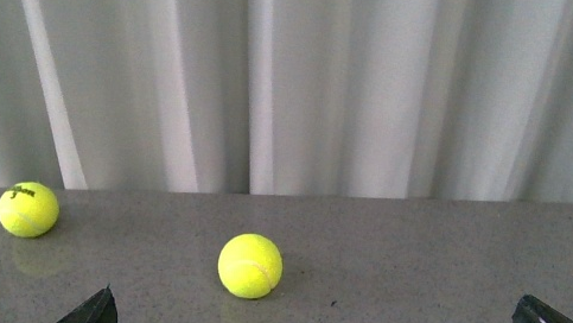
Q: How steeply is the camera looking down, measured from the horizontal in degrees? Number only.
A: 24
